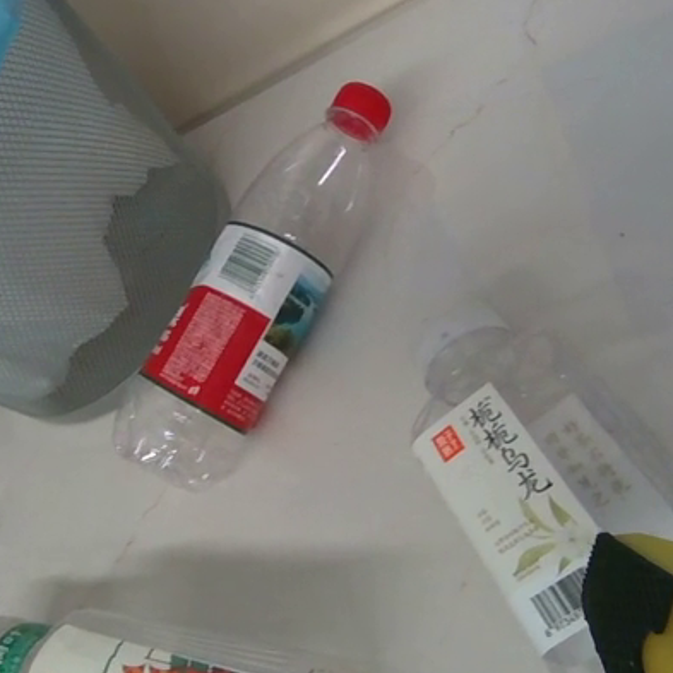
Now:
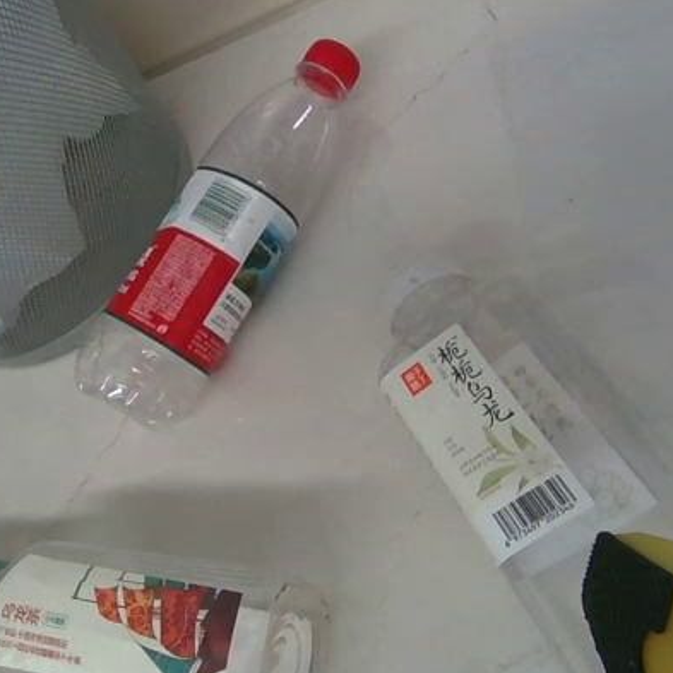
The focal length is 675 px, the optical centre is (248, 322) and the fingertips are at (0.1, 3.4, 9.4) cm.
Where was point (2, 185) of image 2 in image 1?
[37, 253]
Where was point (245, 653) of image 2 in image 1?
out of view
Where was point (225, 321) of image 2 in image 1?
[258, 378]
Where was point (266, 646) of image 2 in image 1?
out of view
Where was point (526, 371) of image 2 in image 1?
[578, 427]
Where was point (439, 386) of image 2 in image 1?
[471, 451]
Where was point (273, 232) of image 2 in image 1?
[304, 284]
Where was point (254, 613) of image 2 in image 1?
out of view
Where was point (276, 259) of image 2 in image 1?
[310, 312]
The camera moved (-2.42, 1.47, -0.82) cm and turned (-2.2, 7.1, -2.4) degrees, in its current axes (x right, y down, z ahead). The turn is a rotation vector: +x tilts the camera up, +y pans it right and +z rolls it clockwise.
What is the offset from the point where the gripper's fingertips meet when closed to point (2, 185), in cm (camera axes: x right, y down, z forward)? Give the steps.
Match in image 1: (37, 253)
Lens distortion: small
With the camera's turn undone = (37, 253) rotated by (2.2, -7.1, 2.4) degrees = (-57, 212)
Parallax in x = -57 - 2 = -59 px
Pixels from centre = -57 - 248 = -305 px
Depth = (focal length · move right - pixels from centre · move ahead) / parallax = (675 · (-2.42) - (-305) · (-0.82)) / (-59) = (-1633.5 - 250.1) / (-59) = -1883.6 / (-59) = 31.9 cm
Right of the camera = (x - centre x) · depth / focal length = (2 - 248) · 31.9 / 675 = -11.6 cm
Down from the camera = (y - centre y) · depth / focal length = (185 - 322) · 31.9 / 675 = -6.5 cm
From the fingertips = (right, down, depth) - fingertips = (-11.6, -6.5, 31.9) - (0.1, 3.4, 9.4) = (-11.7, -9.9, 22.5) cm
Between the fingers? no
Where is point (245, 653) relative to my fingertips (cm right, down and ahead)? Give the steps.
Match in image 1: out of view, so can't triangulate
Depth by eye ≈ 21.8 cm
Right of the camera = (x - centre x) · depth / focal length = (245 - 248) · 21.8 / 675 = -0.1 cm
Down from the camera = (y - centre y) · depth / focal length = (653 - 322) · 21.8 / 675 = 10.7 cm
From the fingertips = (right, down, depth) - fingertips = (-0.1, 10.7, 21.8) - (0.1, 3.4, 9.4) = (-0.2, 7.3, 12.4) cm
Between the fingers? no
